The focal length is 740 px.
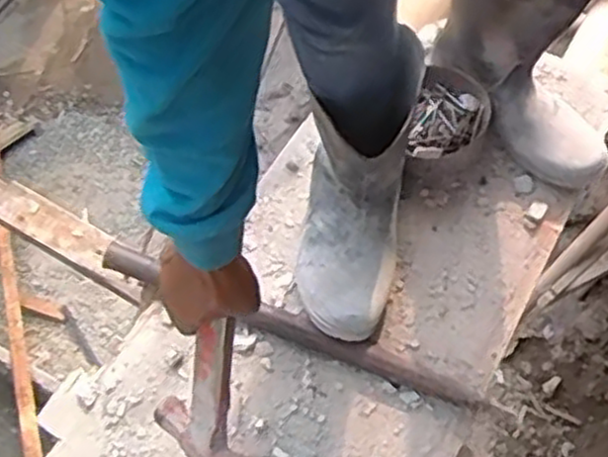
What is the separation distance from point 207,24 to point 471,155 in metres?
0.635

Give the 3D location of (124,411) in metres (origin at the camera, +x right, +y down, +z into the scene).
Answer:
(-0.189, 0.192, 0.780)

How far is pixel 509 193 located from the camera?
3.015 ft

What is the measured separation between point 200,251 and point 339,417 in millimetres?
371

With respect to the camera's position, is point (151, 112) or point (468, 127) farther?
point (468, 127)

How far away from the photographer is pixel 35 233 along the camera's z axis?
969 millimetres

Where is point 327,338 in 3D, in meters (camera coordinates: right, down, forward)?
(0.027, 0.123, 0.831)

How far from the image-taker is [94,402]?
0.785 m

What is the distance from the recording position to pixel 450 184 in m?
0.915

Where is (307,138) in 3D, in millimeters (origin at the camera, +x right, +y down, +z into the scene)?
(5, -112, 926)

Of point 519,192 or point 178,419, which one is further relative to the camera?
point 519,192

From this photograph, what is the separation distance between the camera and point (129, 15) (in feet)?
1.081

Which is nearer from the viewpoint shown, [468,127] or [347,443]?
[347,443]

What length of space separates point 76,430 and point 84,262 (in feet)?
0.836

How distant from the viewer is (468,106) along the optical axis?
918 mm

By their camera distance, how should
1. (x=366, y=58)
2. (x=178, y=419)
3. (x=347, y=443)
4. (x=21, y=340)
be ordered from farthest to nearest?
(x=21, y=340) > (x=347, y=443) > (x=178, y=419) > (x=366, y=58)

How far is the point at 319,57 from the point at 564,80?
1.766 ft

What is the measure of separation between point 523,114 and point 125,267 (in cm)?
51.2

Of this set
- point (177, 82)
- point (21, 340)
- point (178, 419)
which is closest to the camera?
point (177, 82)

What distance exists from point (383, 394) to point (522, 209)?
0.963 feet

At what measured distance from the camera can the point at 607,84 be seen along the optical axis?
99.2cm

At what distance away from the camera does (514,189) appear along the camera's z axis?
918 mm

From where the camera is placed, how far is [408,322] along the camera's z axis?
0.844 metres
